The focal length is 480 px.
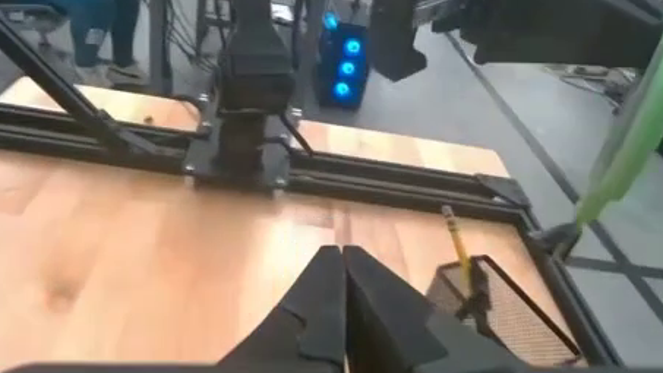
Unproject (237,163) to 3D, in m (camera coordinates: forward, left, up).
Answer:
(0.562, 0.112, 0.028)

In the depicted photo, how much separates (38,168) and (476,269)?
1.578 feet

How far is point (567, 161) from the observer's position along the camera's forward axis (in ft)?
9.062

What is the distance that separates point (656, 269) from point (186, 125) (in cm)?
216.4

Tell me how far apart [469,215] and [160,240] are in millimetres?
379

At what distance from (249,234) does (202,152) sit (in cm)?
12.9

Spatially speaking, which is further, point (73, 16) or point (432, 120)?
point (432, 120)

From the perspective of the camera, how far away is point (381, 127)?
2657mm

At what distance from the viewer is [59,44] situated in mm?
2009

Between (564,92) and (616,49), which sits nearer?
(616,49)

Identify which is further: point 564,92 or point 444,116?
point 564,92

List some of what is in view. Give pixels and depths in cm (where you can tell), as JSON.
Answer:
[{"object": "wooden pencil", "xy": [460, 253]}, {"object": "organizer", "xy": [508, 312], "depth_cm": 38.1}, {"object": "scissors", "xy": [640, 122]}]

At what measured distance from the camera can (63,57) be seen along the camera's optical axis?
2.049 metres

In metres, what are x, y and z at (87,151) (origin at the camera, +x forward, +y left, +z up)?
(0.545, 0.291, 0.042)

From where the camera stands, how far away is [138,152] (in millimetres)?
551

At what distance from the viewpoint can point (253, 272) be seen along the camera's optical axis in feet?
1.530

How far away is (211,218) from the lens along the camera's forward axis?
51.7 cm

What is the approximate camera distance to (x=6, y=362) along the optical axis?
0.337m
